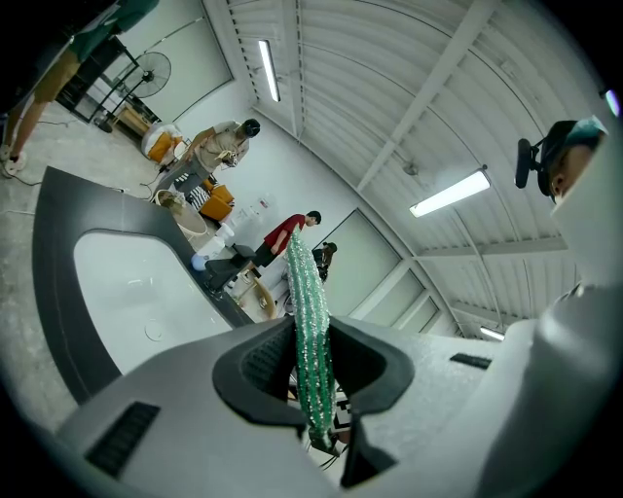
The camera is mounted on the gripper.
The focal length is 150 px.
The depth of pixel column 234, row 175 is 2.937 m.
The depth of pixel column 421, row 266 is 2.894 m.
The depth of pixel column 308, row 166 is 3.009 m.
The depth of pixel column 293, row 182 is 2.984 m.
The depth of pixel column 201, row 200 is 2.220 m.
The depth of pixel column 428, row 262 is 2.702 m.
